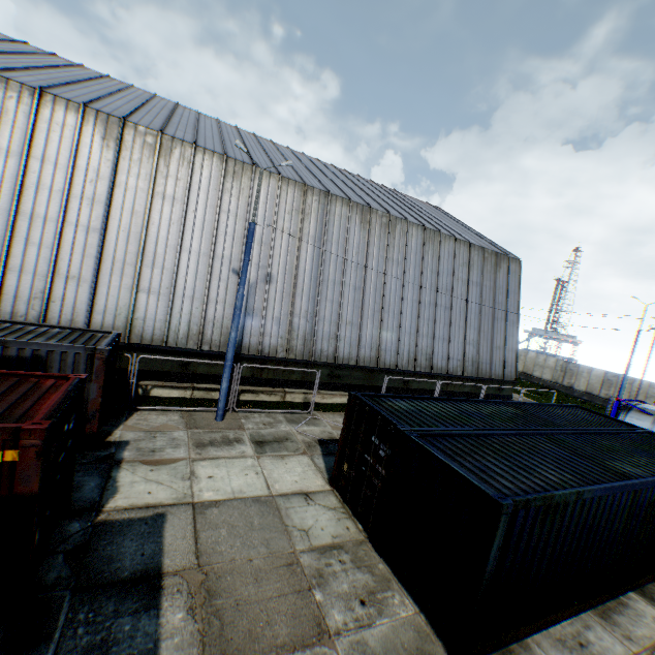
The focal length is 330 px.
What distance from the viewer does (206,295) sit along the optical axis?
1558 cm

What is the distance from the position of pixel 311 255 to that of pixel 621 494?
1529cm

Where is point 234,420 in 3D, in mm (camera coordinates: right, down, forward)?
(-3763, 3763, 13332)

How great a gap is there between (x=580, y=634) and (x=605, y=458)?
14.0 feet

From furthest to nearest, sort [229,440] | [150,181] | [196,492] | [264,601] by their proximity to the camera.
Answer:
1. [150,181]
2. [229,440]
3. [196,492]
4. [264,601]

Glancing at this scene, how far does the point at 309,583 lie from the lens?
6.64 meters

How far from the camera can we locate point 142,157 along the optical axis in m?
14.8

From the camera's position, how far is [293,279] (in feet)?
58.2

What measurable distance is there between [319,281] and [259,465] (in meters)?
10.6

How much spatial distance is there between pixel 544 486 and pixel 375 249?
1590 centimetres

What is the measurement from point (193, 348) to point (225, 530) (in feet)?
30.9

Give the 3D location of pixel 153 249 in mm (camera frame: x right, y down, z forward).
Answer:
(-7764, -3489, 14795)

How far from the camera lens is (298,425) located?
14181 mm

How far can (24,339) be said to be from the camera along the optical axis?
904cm

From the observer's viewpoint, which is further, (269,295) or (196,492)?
(269,295)

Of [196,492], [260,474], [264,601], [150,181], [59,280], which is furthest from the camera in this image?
[150,181]

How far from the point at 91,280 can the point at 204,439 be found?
8328mm

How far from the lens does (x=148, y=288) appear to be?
14.6m

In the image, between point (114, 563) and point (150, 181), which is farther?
point (150, 181)

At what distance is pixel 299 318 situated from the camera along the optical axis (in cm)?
1776

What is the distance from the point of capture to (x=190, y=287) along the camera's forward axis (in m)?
15.4

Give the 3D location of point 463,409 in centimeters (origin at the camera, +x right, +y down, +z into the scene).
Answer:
(452, 272, 1096)
